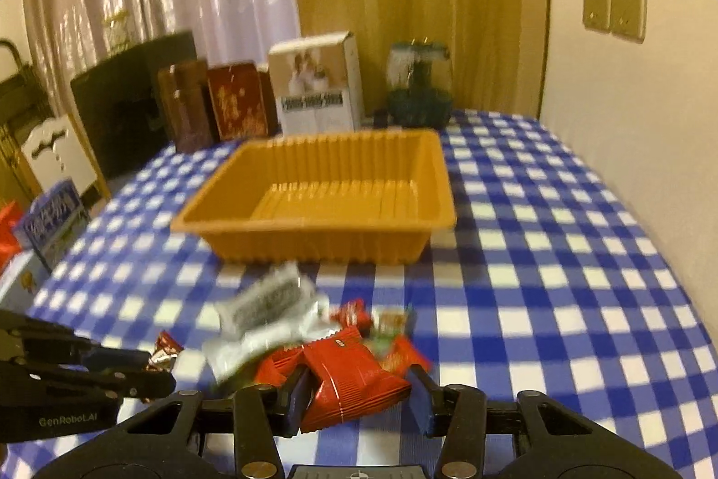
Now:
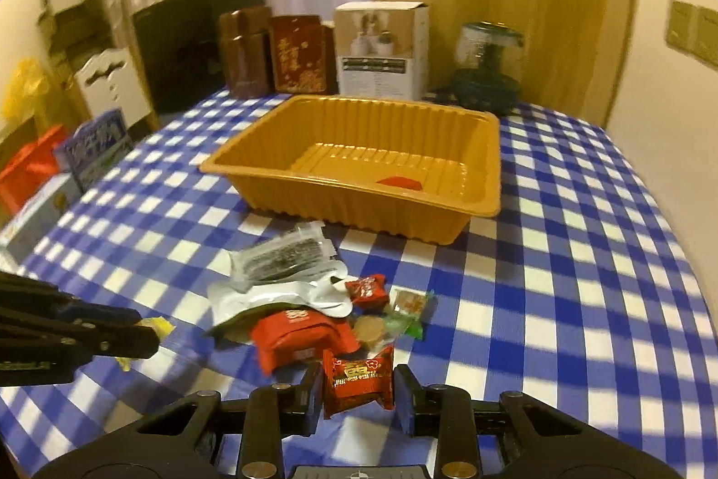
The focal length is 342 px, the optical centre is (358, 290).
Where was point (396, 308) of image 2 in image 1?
[382, 326]
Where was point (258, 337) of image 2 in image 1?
[263, 377]
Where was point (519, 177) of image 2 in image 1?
[467, 184]
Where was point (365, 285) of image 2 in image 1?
[348, 311]
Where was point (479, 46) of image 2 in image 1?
[409, 66]
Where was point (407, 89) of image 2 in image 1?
[347, 118]
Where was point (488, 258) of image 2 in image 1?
[453, 265]
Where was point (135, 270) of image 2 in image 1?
[124, 338]
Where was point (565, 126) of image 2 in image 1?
[501, 125]
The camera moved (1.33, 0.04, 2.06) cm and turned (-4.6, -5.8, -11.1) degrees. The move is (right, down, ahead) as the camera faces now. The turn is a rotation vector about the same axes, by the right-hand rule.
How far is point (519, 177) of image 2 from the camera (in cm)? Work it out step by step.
Match in image 1: (467, 184)
Lens distortion: too large to triangulate
Estimated depth ≈ 37.6 cm
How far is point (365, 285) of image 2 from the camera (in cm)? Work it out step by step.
Match in image 1: (348, 311)
Lens distortion: small
Without the rotation = (348, 311) rotated by (4.6, 5.8, 11.1) degrees = (381, 285)
Disparity in x = 381 - 365 = 16 px
Pixels from centre = 381 - 358 = 23 px
Depth = (focal length × move right - pixels from centre × move ahead) / disparity = (342 × 1.33 - 23 × 2.06) / 16 = (454.86 - 47.38) / 16 = 407.48 / 16 = 25.5 cm
